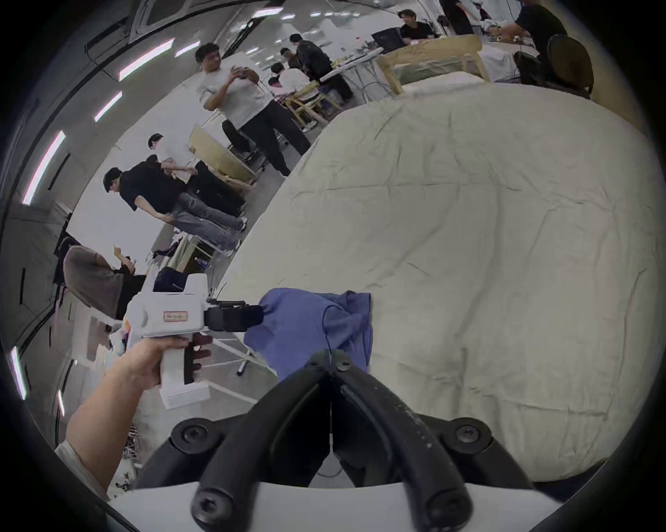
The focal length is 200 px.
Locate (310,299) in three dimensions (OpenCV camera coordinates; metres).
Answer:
(-0.040, 0.057, 0.342)

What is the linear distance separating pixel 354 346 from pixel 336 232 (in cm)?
25.2

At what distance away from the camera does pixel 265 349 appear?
336mm

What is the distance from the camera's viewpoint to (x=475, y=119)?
35.0 centimetres

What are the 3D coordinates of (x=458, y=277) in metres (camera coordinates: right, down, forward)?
(0.184, 0.016, 0.253)

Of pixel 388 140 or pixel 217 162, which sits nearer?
pixel 388 140

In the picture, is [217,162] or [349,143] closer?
[349,143]

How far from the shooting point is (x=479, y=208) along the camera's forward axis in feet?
0.887

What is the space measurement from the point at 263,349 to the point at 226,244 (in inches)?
78.81

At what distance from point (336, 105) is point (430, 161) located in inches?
129.43

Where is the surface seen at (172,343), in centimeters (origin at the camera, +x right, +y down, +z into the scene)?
(-24.0, 11.5, 21.5)

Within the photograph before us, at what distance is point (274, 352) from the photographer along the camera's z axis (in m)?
0.321

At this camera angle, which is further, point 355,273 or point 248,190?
point 248,190

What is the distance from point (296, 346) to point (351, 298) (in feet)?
0.406

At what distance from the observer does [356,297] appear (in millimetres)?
328

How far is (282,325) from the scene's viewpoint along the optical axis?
0.343 metres

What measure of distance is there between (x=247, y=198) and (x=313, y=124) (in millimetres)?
1661

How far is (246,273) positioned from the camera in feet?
1.950

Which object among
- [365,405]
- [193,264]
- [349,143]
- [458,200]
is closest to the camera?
[365,405]

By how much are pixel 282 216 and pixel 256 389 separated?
1.015 meters

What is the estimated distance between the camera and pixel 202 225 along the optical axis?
1718mm

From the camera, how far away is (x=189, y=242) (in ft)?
7.134

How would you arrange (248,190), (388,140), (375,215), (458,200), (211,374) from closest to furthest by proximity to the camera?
(458,200)
(375,215)
(388,140)
(211,374)
(248,190)
